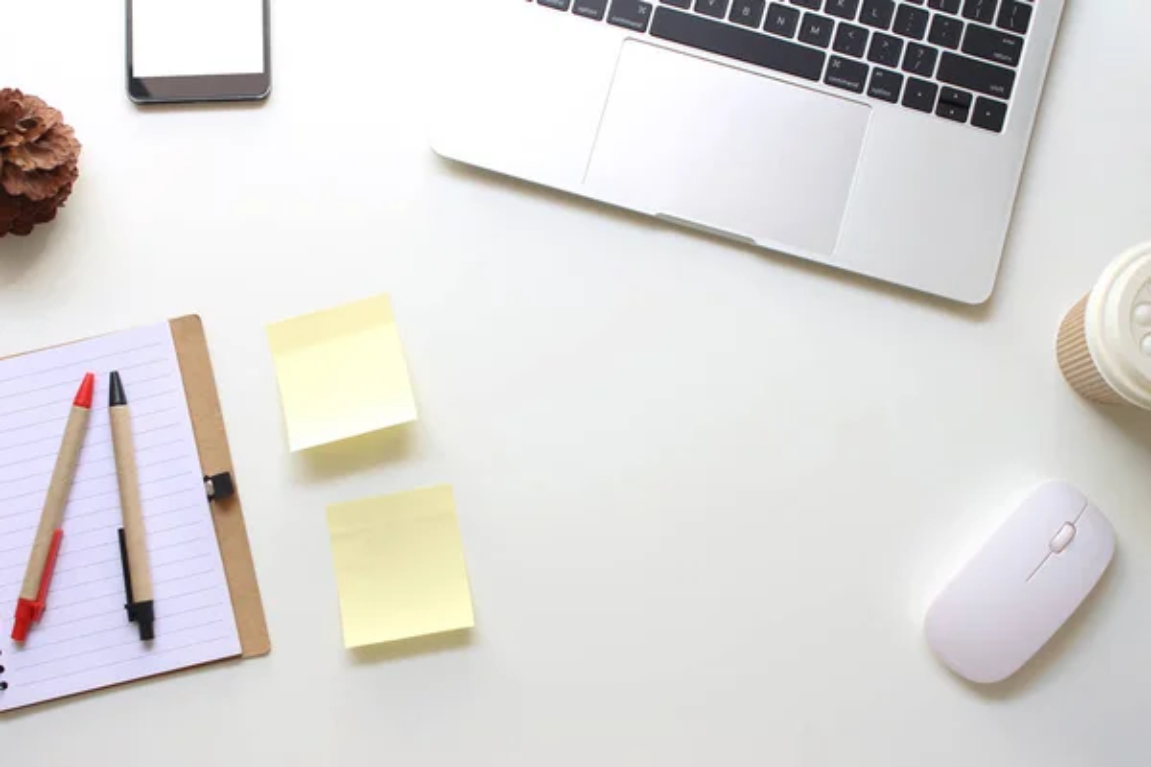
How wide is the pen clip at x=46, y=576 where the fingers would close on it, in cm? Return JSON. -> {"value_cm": 0.5}
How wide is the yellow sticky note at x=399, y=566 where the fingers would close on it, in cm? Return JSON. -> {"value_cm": 7.3}
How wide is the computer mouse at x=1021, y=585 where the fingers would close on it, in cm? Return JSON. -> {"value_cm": 5.6}
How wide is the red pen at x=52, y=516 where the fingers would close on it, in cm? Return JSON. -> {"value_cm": 1.1}
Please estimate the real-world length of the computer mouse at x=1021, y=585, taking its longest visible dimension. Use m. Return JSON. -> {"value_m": 0.109}
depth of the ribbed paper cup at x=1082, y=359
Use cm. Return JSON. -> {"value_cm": 84.1}
